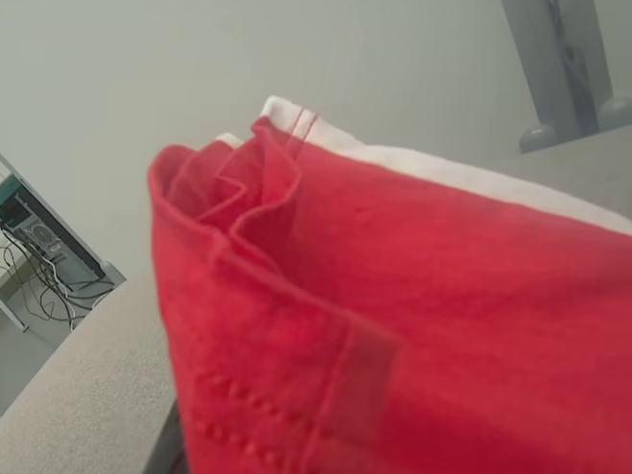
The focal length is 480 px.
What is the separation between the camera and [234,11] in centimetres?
62.2

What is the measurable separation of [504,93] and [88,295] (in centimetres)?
145.5

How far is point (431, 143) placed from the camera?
2.150ft

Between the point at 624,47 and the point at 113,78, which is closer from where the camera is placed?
the point at 624,47

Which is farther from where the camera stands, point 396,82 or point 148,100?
point 148,100

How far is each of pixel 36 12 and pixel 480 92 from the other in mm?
640

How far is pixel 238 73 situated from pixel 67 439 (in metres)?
0.523

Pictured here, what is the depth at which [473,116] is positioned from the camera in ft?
2.040

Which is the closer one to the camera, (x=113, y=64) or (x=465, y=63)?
(x=465, y=63)

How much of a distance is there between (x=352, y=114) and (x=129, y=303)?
0.379 metres

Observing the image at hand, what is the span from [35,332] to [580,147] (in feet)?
5.943

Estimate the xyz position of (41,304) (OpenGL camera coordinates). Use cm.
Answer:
(-111.4, -26.5, -175.8)

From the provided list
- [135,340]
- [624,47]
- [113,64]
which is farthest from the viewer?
[113,64]

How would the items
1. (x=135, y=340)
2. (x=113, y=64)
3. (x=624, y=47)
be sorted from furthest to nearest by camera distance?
1. (x=113, y=64)
2. (x=624, y=47)
3. (x=135, y=340)

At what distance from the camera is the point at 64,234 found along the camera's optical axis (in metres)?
1.527

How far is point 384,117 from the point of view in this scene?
654 millimetres

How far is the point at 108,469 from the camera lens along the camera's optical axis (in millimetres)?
263

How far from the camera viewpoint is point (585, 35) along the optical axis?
54.9 centimetres

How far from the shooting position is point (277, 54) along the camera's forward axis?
25.30 inches

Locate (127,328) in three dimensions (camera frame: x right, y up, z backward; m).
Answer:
(-0.183, -0.087, -0.432)

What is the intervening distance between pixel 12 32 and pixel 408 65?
628 millimetres

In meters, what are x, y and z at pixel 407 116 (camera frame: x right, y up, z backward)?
(0.108, 0.147, -0.643)

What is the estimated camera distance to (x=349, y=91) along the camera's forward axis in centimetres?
64.5
